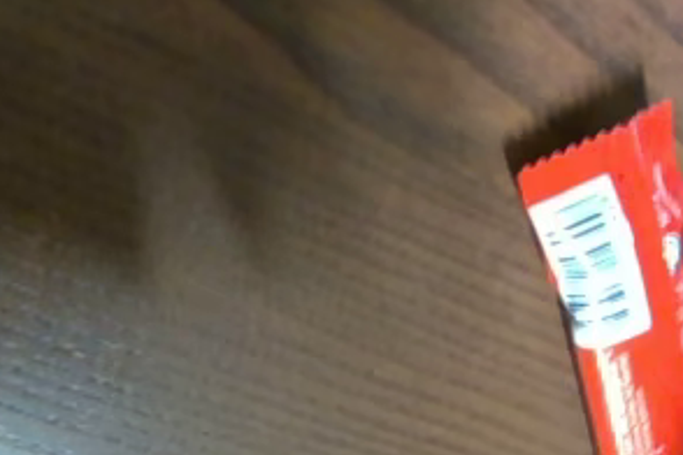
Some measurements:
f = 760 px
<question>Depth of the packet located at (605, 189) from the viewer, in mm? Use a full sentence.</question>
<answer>The camera sees the packet located at (605, 189) at a depth of 147 millimetres.</answer>
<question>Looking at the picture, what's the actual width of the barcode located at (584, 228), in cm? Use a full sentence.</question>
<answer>The true width of the barcode located at (584, 228) is 1.6 centimetres.</answer>
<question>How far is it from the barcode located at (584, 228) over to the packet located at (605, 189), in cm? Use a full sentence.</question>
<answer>The packet located at (605, 189) lies at a distance from the barcode located at (584, 228) of about 0.8 centimetres.</answer>
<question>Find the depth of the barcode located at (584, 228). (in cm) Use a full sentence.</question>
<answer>The z-distance from the camera to the barcode located at (584, 228) is 14.9 centimetres.</answer>
